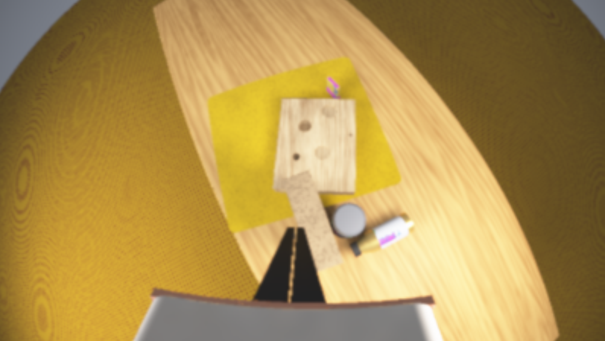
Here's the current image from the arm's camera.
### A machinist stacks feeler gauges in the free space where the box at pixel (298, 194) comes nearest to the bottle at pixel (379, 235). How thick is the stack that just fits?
3.0 centimeters

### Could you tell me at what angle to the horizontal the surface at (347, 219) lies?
0 deg

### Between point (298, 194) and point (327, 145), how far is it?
22.8 centimeters

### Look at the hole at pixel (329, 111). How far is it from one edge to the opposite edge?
3.4 centimeters

